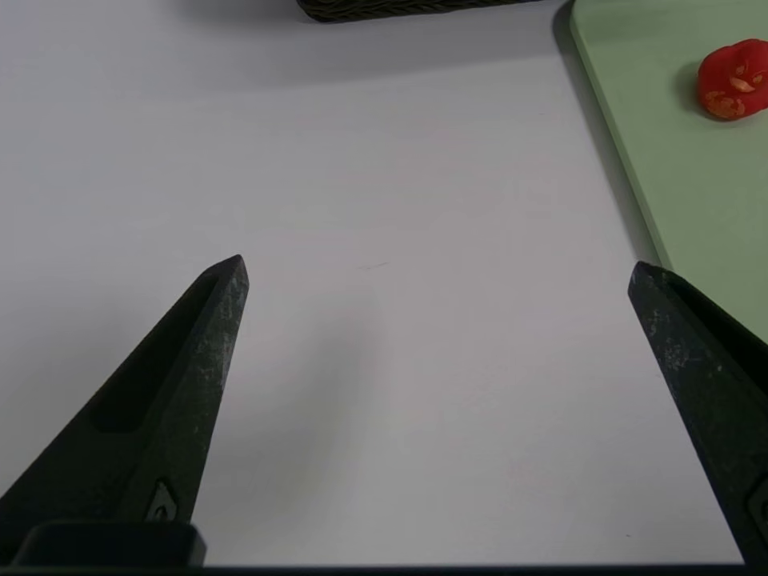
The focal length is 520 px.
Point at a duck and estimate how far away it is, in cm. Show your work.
Position in the image: (738, 78)
Endpoints: (738, 42), (738, 118)
Span in pixels = 118 - 42 = 76 px
Physical span ~ 4.2 cm
Distance from the camera = focal length * physical span / span in pixels = 520 * 4.2 / 76 = 28.7 cm
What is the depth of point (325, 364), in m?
0.253
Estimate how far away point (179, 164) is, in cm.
29.3
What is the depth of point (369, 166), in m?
0.296
